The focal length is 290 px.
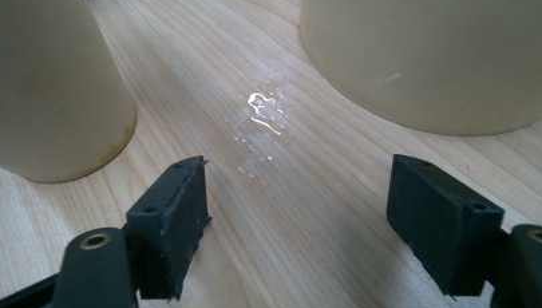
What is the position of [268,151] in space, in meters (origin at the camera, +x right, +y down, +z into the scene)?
(-0.001, -0.001, 0.118)

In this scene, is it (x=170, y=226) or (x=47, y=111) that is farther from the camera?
(x=47, y=111)

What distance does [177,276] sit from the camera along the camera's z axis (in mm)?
65

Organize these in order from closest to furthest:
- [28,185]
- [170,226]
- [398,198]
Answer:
[170,226]
[398,198]
[28,185]

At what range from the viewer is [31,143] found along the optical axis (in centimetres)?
9.0

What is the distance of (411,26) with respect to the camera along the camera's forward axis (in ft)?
0.305

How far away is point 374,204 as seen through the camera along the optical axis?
0.106 m

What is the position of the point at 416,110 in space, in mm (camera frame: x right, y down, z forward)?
(58, -17, 116)

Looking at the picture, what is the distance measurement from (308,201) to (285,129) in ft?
0.109

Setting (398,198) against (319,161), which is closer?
(398,198)

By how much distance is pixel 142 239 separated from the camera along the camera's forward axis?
0.061 meters

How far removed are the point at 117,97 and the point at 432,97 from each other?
11.9 centimetres

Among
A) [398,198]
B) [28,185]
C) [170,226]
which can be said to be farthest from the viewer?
[28,185]

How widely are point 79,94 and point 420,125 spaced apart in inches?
4.95

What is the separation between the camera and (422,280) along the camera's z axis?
9.3 centimetres

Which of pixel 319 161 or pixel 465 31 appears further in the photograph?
pixel 319 161

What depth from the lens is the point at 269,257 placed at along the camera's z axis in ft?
0.318

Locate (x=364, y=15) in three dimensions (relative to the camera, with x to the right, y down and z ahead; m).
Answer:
(0.033, -0.049, 0.102)

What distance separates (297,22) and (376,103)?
0.070 m

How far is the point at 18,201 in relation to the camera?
10.8 cm

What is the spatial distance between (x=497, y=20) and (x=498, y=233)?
0.060 metres

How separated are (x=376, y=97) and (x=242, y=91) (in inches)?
2.32

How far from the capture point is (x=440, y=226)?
6.7 cm
